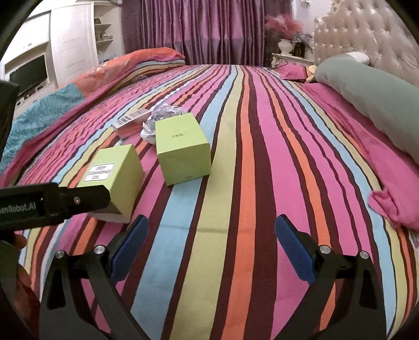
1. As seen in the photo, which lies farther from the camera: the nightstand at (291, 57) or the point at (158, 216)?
nightstand at (291, 57)
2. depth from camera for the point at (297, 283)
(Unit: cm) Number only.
9.8
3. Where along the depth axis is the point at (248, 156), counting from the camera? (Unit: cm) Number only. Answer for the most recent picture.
22.1
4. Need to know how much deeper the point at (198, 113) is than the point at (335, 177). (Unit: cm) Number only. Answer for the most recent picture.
15.0
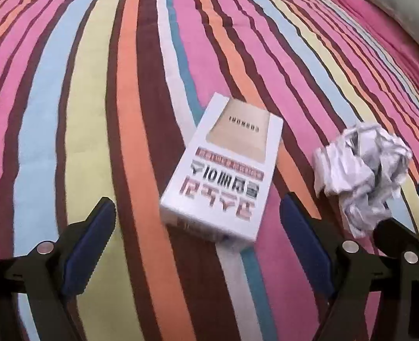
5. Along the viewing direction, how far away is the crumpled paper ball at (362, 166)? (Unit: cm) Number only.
12.2
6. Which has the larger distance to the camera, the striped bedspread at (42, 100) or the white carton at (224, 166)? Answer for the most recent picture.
striped bedspread
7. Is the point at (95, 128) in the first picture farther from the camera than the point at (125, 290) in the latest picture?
yes
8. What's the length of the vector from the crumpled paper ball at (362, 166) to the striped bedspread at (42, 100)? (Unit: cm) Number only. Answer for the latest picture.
22.3
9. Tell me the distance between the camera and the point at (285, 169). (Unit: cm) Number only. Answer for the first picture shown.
19.8
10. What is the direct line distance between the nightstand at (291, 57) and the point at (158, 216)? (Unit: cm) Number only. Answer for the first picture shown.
166.3
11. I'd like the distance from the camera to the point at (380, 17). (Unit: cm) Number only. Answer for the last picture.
38.3
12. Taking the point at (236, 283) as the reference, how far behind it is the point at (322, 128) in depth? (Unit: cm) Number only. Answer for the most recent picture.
6.9
